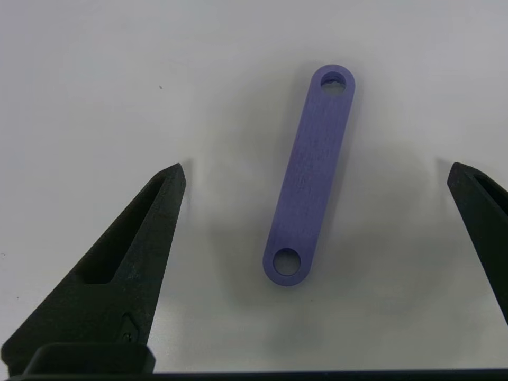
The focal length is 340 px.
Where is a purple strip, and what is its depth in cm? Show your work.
Pixel: (309, 174)
Edges: (280, 285), (339, 65)
Size in pixels = sqrt((339 - 280)**2 + (285 - 65)**2) = 228 px
True size ~ 8.8 cm
Depth = focal length * true size / size in pixels = 340 * 8.8 / 228 = 13.1 cm
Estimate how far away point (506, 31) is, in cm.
14.8
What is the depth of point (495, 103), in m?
0.14
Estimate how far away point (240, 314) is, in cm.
12.6
